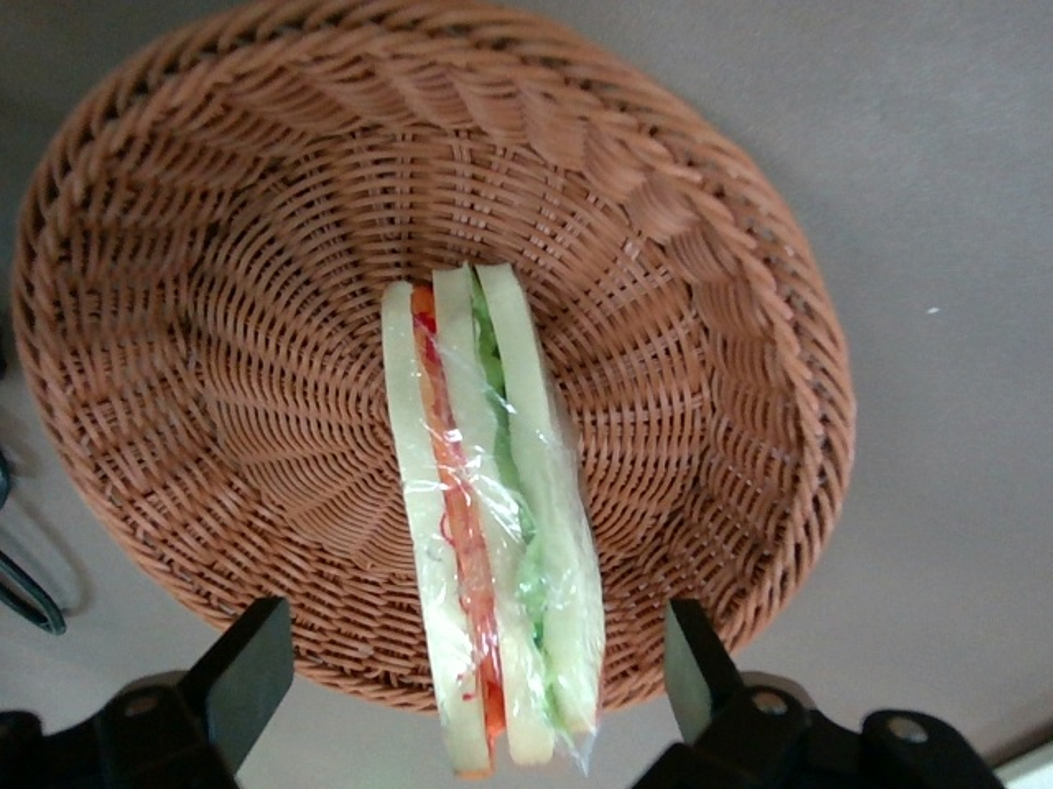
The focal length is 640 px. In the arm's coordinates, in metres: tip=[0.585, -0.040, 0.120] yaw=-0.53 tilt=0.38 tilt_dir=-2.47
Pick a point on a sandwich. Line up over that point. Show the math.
Sandwich: pixel (484, 447)
Going straight down, the gripper lands at: (502, 534)
Error right in the image ≈ -0.008 m
Error up in the image ≈ 0.019 m
Image right, in the arm's axes = (cos(yaw), sin(yaw)) = (cos(-0.53), sin(-0.53)) = (0.863, -0.506)
Image up, in the arm's axes = (-sin(yaw), cos(yaw)) = (0.506, 0.863)
Move = error right * image right + error up * image up = -0.008 * (0.863, -0.506) + 0.019 * (0.506, 0.863) = (0.003, 0.020) m
New position = tip + move = (0.585, -0.040) + (0.003, 0.020) = (0.588, -0.020) m
Length of the move = sqrt(0.003^2 + 0.020^2) = 0.02022 m
Already lined up (within 0.02 m)? 0.02022 >= 0.02, so no
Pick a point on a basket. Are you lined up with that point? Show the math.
Basket: pixel (290, 156)
Going straight down, the gripper lands at: (502, 534)
Error right in the image ≈ -0.083 m
Error up in the image ≈ 0.093 m
Image right, in the arm's axes = (cos(yaw), sin(yaw)) = (cos(-0.53), sin(-0.53)) = (0.863, -0.506)
Image up, in the arm's axes = (-sin(yaw), cos(yaw)) = (0.506, 0.863)
Move = error right * image right + error up * image up = -0.083 * (0.863, -0.506) + 0.093 * (0.506, 0.863) = (-0.025, 0.122) m
New position = tip + move = (0.585, -0.040) + (-0.025, 0.122) = (0.560, 0.082) m
Length of the move = sqrt((-0.025)^2 + 0.122^2) = 0.125 m
Lined up (within 0.02 m)? 0.125 >= 0.02, so no
